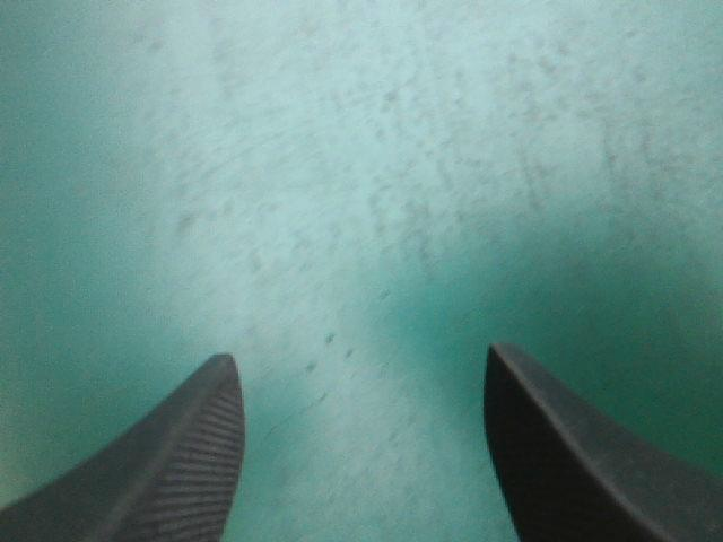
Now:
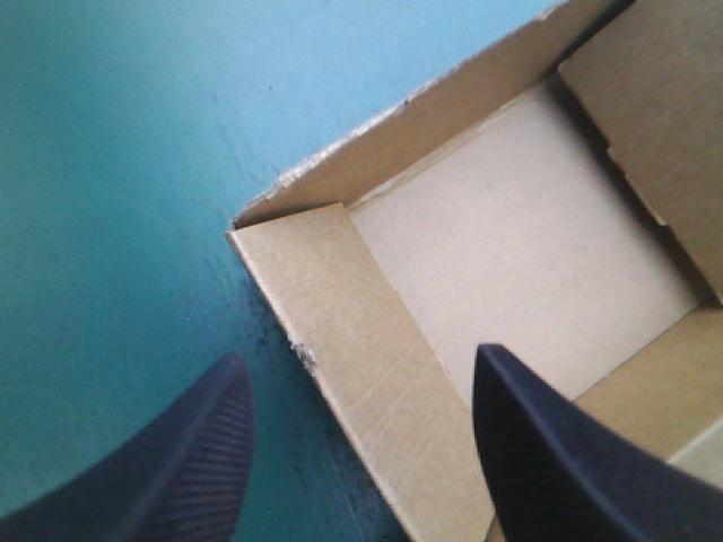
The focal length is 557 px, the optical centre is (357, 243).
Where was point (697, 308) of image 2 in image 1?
out of view
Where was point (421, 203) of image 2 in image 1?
out of view
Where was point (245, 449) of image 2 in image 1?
on the gripper
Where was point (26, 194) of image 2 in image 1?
out of view
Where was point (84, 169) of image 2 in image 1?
out of view
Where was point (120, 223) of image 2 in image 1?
out of view
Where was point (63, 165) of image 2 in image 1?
out of view
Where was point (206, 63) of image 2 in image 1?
out of view
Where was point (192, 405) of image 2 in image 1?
on the gripper
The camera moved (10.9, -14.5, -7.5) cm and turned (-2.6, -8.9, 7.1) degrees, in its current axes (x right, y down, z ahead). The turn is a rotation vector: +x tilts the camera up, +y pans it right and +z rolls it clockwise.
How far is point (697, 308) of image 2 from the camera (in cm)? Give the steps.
Same point in image 1: out of view, so can't triangulate
Depth by eye: about 36.8 cm
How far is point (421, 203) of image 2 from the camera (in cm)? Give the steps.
Same point in image 1: out of view, so can't triangulate
Depth by eye: about 36.9 cm
